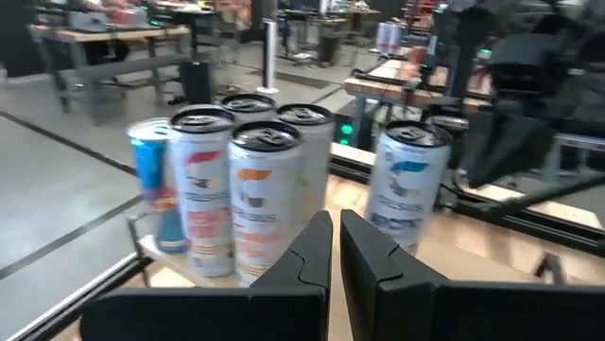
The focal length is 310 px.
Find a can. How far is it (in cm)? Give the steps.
Position in the image: (237, 180)
Opposite edges: (231, 204), (301, 201)
Size in pixels = √((301 − 231)² + (204 − 201)²) = 70 px
Real size ≈ 5.5 cm
Distance from the camera = focal length × real size ÷ size in pixels = 310 × 5.5 ÷ 70 = 24.4 cm
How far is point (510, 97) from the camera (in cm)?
30.3
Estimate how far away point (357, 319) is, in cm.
7.8
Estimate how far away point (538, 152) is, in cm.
29.0
